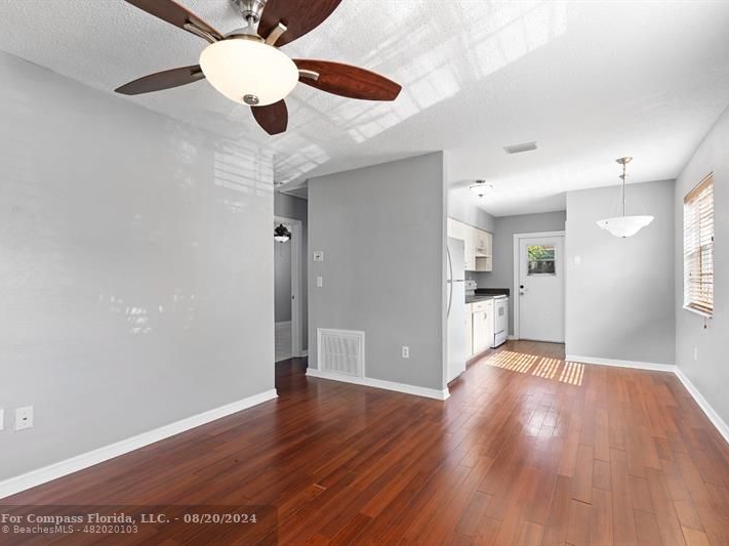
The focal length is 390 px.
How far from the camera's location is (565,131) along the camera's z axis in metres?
3.41

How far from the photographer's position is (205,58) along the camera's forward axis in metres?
1.43

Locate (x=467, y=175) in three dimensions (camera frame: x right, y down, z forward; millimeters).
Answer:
(1271, -1210, 4843)

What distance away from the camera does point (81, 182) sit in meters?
2.51

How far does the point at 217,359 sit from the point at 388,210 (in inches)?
90.6

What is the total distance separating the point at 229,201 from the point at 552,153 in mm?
3216

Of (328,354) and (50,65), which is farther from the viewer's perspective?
(328,354)

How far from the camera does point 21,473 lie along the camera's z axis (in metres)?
2.21

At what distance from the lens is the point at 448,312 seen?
4.35 m

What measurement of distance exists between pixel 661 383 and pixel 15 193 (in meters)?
6.11

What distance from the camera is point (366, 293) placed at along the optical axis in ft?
14.4

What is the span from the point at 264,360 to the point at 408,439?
1.66m

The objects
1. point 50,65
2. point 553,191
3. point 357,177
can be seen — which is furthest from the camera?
point 553,191

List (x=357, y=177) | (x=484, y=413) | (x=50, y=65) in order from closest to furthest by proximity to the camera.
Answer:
(x=50, y=65), (x=484, y=413), (x=357, y=177)

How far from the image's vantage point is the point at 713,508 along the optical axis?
2.09 meters

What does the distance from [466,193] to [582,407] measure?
3.39 metres

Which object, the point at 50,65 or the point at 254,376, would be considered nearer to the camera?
the point at 50,65

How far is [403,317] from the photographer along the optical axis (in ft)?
13.6

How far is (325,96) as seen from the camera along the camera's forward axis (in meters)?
2.68

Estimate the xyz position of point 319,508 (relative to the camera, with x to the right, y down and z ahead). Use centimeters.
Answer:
(-24, 125, 204)

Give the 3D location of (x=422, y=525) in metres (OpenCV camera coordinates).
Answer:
(0.29, 1.24, 1.92)

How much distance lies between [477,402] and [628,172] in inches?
131

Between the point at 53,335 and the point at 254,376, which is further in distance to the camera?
the point at 254,376
